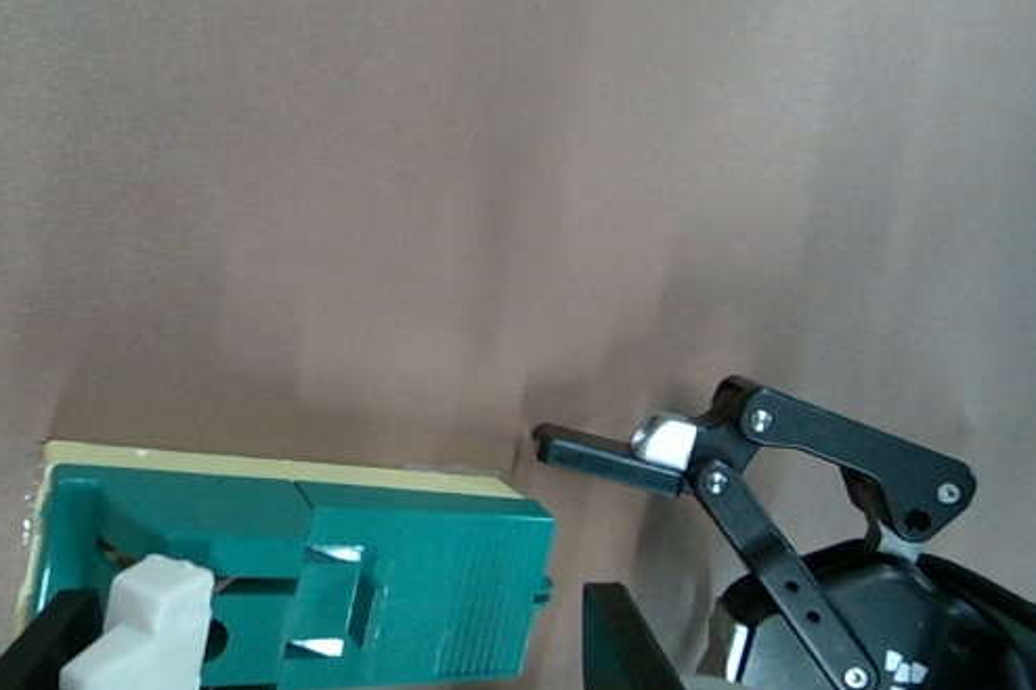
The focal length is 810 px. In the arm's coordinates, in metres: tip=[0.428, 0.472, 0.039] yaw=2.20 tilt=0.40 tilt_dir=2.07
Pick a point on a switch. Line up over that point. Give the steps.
Switch: at (330, 584)
Where the gripper would land: (329, 576)
Gap right in the picture ≈ 0.000 m
Gap up in the picture ≈ -0.001 m
Picture right, in the arm's axes = (cos(yaw), sin(yaw)) = (cos(2.20), sin(2.20)) = (-0.589, 0.808)
Picture up, in the arm's axes = (-sin(yaw), cos(yaw)) = (-0.808, -0.589)
Move = gap right * picture right + gap up * picture up = 0.000 * (-0.589, 0.808) + (-0.001) * (-0.808, -0.589) = (0.001, 0.001) m
New position = tip + move = (0.428, 0.472) + (0.001, 0.001) = (0.429, 0.473) m
Distance to move = sqrt(0.001^2 + 0.001^2) = 0.001 m
Already lined up (within 0.02 m)? 0.001 < 0.02, so yes
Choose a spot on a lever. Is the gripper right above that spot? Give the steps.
Lever: at (135, 678)
Where the gripper would land: (329, 576)
Gap right in the picture ≈ -0.043 m
Gap up in the picture ≈ 0.008 m, after correcting for the viewing angle (in raw pixels, the point is below the landing spot)
Picture right, in the arm's axes = (cos(yaw), sin(yaw)) = (cos(2.20), sin(2.20)) = (-0.589, 0.808)
Picture up, in the arm's axes = (-sin(yaw), cos(yaw)) = (-0.808, -0.589)
Move = gap right * picture right + gap up * picture up = -0.043 * (-0.589, 0.808) + 0.008 * (-0.808, -0.589) = (0.019, -0.039) m
New position = tip + move = (0.428, 0.472) + (0.019, -0.039) = (0.447, 0.433) m
Distance to move = sqrt(0.019^2 + (-0.039)^2) = 0.043 m
Lined up (within 0.02 m)? 0.043 >= 0.02, so no
